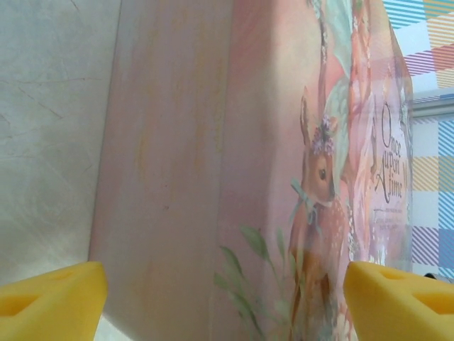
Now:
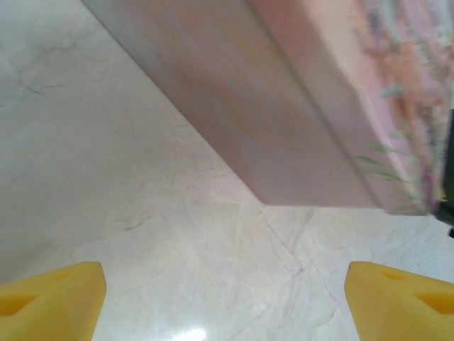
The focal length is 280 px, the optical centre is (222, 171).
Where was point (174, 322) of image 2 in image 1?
out of view
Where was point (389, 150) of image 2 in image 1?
moved
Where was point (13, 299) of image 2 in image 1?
on the gripper
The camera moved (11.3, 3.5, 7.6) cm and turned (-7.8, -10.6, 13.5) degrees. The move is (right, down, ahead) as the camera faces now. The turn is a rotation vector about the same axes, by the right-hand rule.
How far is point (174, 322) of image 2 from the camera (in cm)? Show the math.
Match in image 1: out of view, so can't triangulate
Depth ≈ 13.5 cm
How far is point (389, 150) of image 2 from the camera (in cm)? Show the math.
Match in image 1: it moved, so can't triangulate
Depth ≈ 9.2 cm
